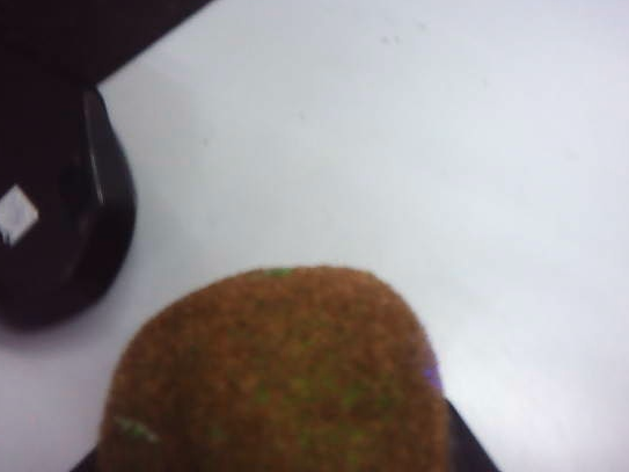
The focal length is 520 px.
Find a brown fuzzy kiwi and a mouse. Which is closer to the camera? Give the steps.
Brown fuzzy kiwi: pixel (277, 370), depth ≈ 7.1 cm
Mouse: pixel (51, 193), depth ≈ 12.7 cm
Comparison: 7.1 < 12.7
Answer: brown fuzzy kiwi
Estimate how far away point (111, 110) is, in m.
0.183
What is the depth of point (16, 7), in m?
0.195
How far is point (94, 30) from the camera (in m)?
0.194
